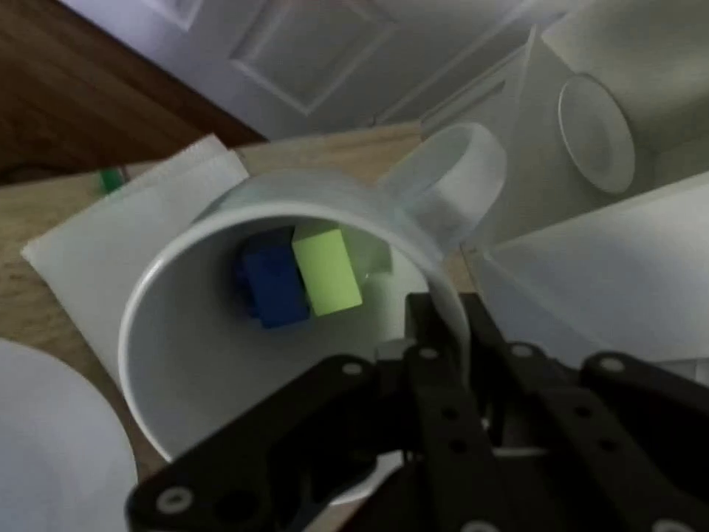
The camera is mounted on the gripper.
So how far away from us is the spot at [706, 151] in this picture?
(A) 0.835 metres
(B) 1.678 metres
A

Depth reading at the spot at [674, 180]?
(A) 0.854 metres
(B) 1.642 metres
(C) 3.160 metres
A

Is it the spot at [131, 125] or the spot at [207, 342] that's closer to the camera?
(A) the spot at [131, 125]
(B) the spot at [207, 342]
B

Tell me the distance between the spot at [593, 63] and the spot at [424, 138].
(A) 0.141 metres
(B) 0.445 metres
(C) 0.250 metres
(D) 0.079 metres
B

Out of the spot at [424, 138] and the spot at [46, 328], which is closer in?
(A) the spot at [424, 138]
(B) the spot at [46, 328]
B

